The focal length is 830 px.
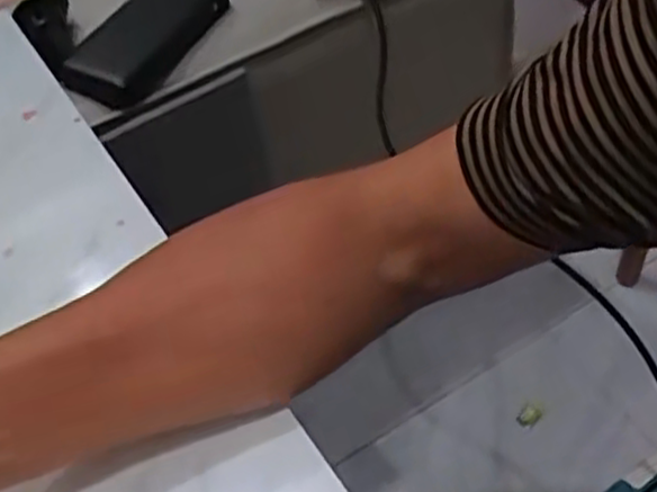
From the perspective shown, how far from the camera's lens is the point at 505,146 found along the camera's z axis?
1.119 ft

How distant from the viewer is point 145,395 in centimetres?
35.8

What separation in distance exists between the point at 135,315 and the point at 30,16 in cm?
45.1

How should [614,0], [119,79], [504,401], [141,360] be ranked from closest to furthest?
[614,0] < [141,360] < [119,79] < [504,401]

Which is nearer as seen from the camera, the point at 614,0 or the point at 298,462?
the point at 614,0

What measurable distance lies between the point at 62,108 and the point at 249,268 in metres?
0.26

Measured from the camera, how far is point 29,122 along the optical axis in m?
0.55

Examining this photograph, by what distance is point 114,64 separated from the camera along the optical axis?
67.6 centimetres

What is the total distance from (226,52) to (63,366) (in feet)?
1.40

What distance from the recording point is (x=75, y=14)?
0.73 metres

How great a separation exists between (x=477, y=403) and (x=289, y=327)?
0.76 meters

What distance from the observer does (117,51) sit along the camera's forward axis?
68.5cm

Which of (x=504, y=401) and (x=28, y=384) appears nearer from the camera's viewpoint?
(x=28, y=384)

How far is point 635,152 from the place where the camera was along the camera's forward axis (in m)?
0.31

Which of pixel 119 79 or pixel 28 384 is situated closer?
pixel 28 384

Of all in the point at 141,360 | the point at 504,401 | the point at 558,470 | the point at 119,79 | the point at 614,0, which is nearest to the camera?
the point at 614,0

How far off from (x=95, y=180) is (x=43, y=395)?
207 millimetres

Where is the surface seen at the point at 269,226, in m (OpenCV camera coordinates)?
(-0.027, -0.009, 0.383)

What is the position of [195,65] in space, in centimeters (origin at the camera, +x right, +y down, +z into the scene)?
(-11.3, -15.2, 70.1)

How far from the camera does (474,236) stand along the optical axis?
0.38 m

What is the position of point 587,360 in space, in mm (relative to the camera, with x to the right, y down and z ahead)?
(352, 156, 1115)

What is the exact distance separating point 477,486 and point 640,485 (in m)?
0.32

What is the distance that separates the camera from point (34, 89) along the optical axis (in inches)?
22.43
